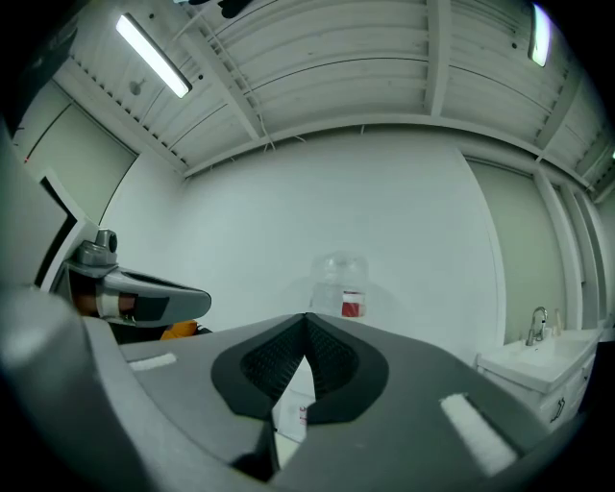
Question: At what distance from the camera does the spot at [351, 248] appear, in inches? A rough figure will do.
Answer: ~35 in

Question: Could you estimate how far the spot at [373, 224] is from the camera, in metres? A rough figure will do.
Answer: ~0.89 m

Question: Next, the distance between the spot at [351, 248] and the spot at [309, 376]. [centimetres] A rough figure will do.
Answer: ~70 cm

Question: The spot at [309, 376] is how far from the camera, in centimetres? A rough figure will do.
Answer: ~42 cm

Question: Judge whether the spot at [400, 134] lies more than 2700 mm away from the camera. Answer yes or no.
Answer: no

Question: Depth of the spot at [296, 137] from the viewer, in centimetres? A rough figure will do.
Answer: ~154 cm

